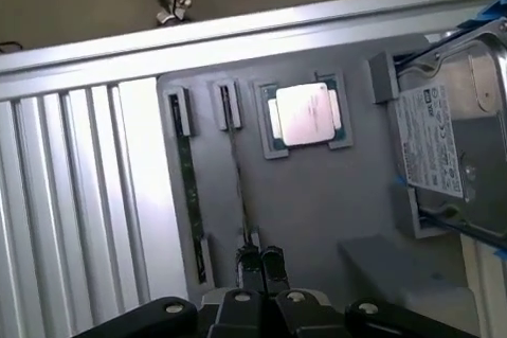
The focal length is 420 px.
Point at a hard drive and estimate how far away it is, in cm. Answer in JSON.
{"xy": [459, 113], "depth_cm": 20.2}
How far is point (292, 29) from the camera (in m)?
0.321
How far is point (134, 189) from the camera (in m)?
0.322
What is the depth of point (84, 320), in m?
0.324
